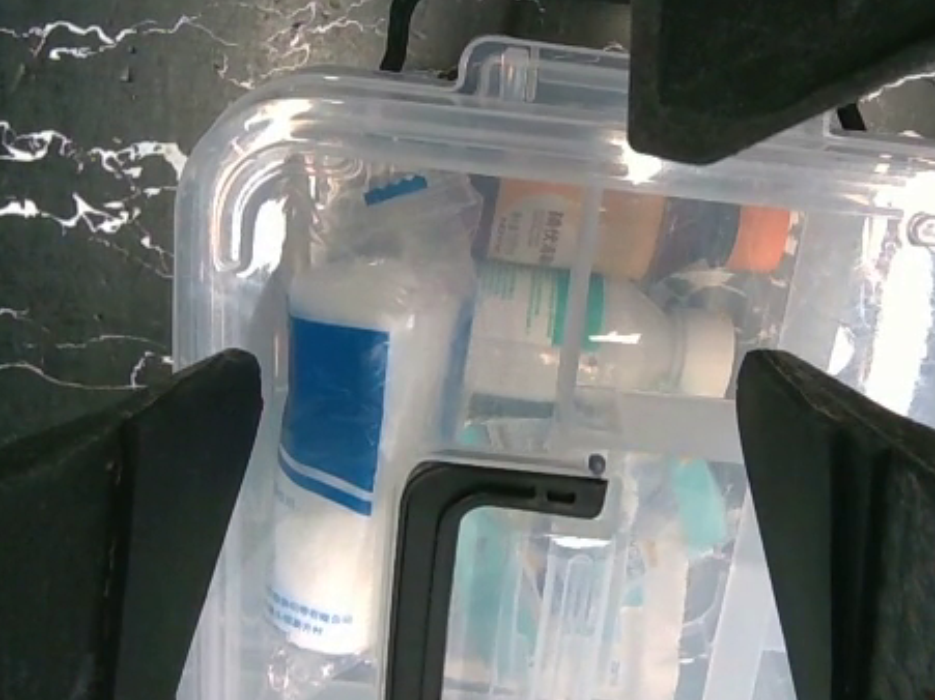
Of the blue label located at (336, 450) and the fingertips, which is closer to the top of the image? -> the fingertips
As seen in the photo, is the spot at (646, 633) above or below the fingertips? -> below
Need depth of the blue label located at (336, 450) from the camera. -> about 156 mm
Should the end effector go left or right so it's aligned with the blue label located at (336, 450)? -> left
